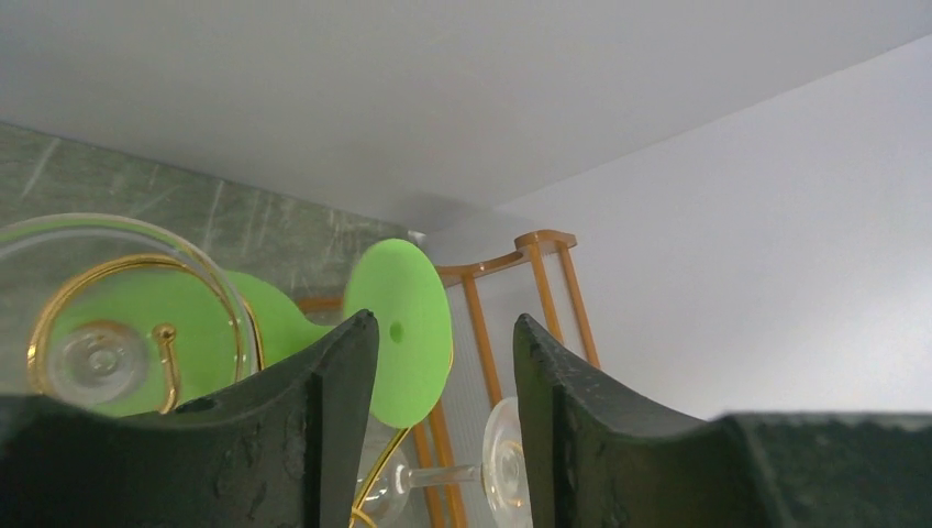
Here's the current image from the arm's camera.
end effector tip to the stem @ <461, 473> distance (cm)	13.4
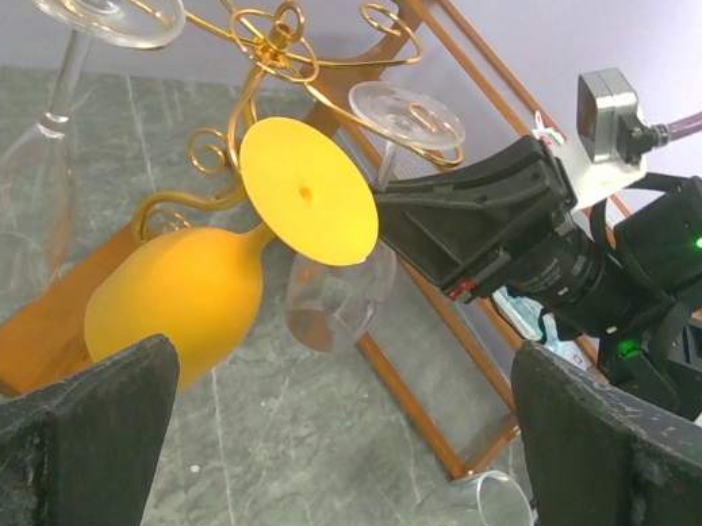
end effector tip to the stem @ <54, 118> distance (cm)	21.3
